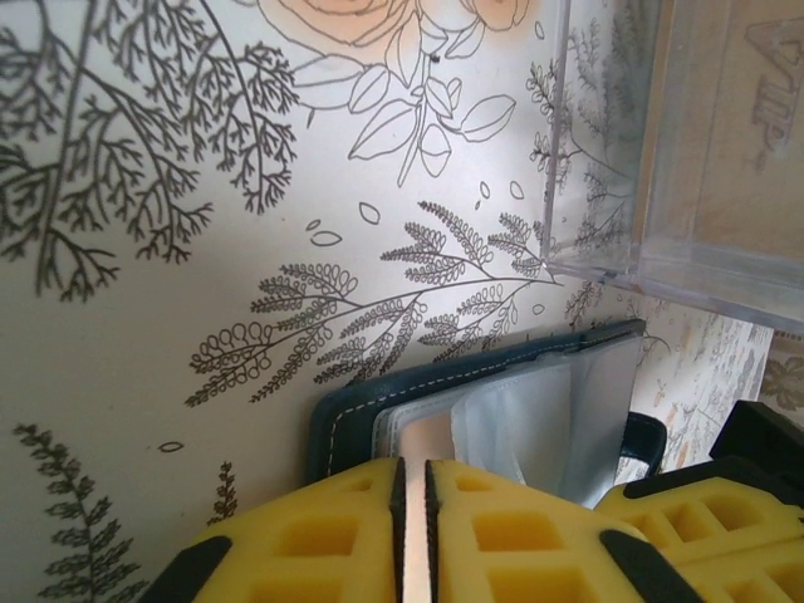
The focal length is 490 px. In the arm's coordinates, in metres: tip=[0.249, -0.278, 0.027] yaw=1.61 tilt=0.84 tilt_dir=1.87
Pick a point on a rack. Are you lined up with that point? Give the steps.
Rack: pixel (704, 151)
Spot straight below the gripper: (399, 472)
Gap right in the picture ≈ 0.085 m
Gap up in the picture ≈ 0.062 m
Picture right, in the arm's axes = (cos(yaw), sin(yaw)) = (cos(1.61), sin(1.61)) = (-0.039, 0.999)
Picture up, in the arm's axes = (-sin(yaw), cos(yaw)) = (-0.999, -0.039)
Move = gap right × picture right + gap up × picture up = 0.085 × (-0.039, 0.999) + 0.062 × (-0.999, -0.039) = (-0.065, 0.082) m
Goal = tip + move = (0.249, -0.278) + (-0.065, 0.082) = (0.184, -0.196) m
Length of the move = √((-0.065)² + 0.082²) = 0.105 m
Lined up (within 0.02 m)? 0.105 ≥ 0.02, so no
